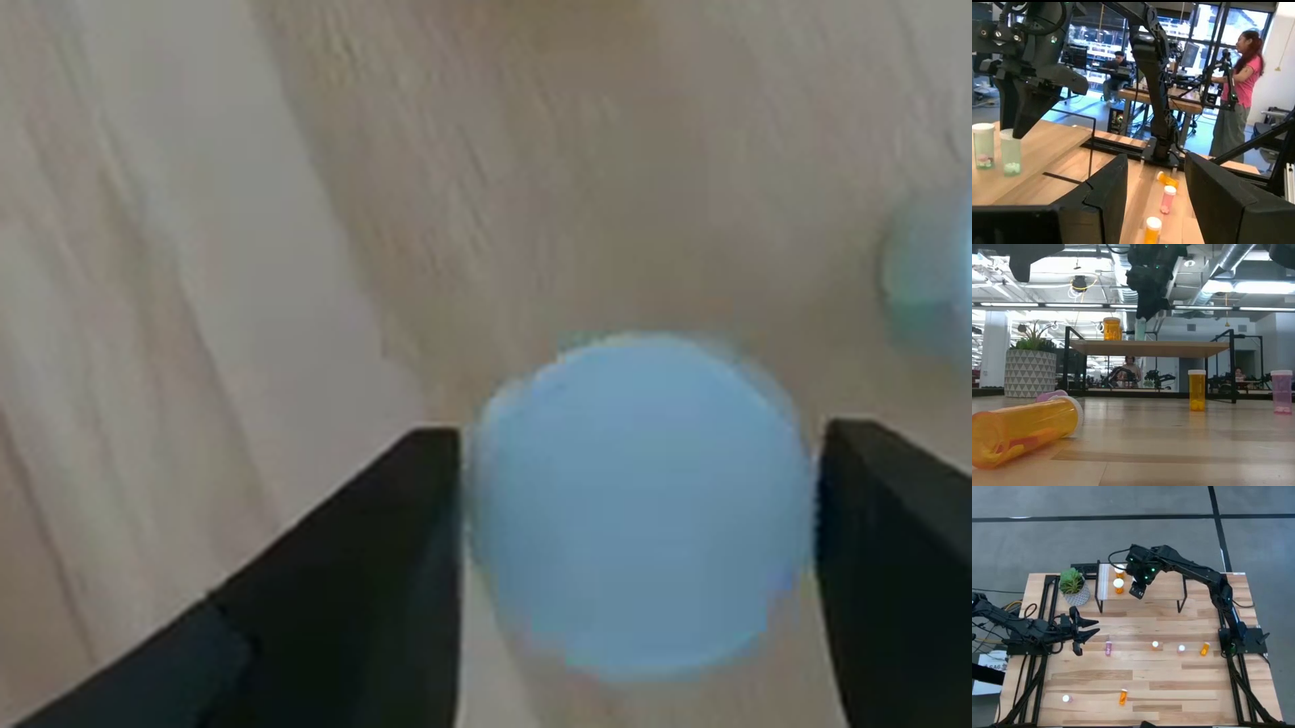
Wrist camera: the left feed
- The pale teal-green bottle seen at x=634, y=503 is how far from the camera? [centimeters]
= 10.2
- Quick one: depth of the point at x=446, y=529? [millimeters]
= 90
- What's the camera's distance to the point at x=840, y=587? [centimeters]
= 9.8
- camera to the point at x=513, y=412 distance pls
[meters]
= 0.103
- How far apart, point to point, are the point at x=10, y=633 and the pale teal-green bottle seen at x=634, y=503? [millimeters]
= 270
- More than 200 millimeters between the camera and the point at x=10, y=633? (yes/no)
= Yes.
